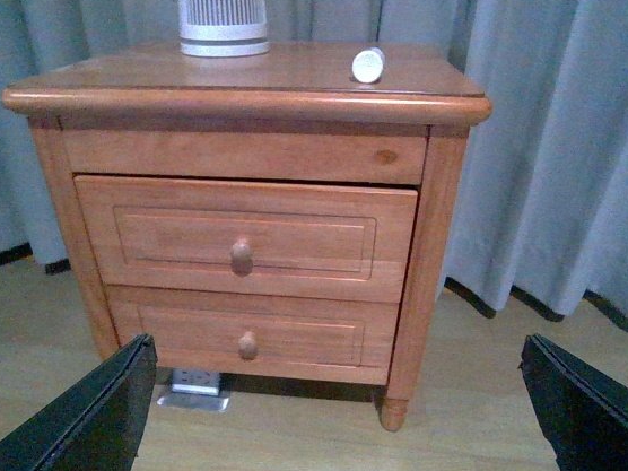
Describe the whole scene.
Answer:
A reddish-brown wooden cabinet with round drawer knobs stands on a plain brownish floor, with blue-grey curtains hanging behind it. On top are a ribbed white round object, cut off by the top of the image, and a small white cylinder lying on its side. Dark gripper fingers reach in from the lower left and right, and a pale grey object sits on the floor by the cabinet's base.
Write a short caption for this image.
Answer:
Wooden nightstand in front of curtains
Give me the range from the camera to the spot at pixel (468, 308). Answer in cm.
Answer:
About 93.0 cm.
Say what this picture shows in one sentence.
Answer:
A wooden cabinet with round-knobbed drawers stands in front of blue-grey curtains, with two white objects on its top.
